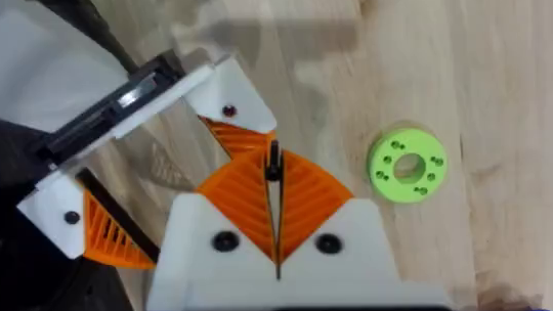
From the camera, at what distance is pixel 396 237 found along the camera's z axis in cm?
48.4

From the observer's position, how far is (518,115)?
1.459 ft

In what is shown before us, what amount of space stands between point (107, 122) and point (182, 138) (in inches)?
7.95

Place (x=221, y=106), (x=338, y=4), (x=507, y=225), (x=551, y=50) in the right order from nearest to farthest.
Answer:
(x=221, y=106)
(x=338, y=4)
(x=551, y=50)
(x=507, y=225)

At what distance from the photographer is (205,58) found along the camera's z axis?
399 millimetres

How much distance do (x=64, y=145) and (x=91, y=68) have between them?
65 mm

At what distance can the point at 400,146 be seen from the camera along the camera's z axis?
43.0 cm

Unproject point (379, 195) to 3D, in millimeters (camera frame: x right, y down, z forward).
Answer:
(126, 49, 464)

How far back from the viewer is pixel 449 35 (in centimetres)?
41.1

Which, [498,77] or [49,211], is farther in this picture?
[498,77]

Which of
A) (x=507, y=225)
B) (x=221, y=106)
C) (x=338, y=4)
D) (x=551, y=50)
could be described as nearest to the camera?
(x=221, y=106)

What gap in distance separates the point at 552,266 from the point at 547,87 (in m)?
0.25

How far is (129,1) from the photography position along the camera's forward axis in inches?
14.80

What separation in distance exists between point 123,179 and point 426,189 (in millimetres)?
355

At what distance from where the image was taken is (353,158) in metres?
0.45

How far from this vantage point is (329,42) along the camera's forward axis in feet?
1.32

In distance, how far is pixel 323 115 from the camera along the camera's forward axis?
0.43 metres

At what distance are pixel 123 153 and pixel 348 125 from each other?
0.26 metres

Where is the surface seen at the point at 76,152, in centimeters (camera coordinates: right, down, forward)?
(-12.6, -0.2, 23.3)

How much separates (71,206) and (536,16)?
0.49 metres

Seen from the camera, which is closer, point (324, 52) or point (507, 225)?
point (324, 52)

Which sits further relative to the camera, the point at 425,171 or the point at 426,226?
the point at 426,226

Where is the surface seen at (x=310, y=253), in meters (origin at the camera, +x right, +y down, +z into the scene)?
(0.012, 0.033, 0.129)
